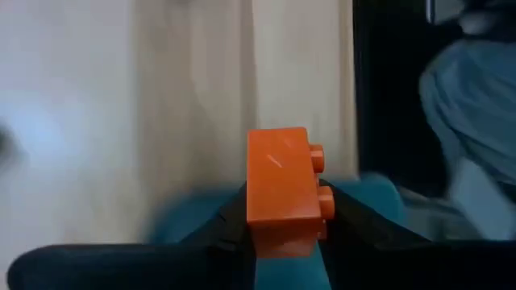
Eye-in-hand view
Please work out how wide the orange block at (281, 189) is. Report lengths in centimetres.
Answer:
around 2.6cm
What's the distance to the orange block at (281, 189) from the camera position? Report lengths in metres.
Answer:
around 0.077m
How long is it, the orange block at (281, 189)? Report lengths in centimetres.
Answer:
around 4.4cm
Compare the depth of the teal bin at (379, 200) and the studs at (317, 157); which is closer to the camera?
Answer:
the studs
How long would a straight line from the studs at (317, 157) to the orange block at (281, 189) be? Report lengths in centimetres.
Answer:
around 1.8cm
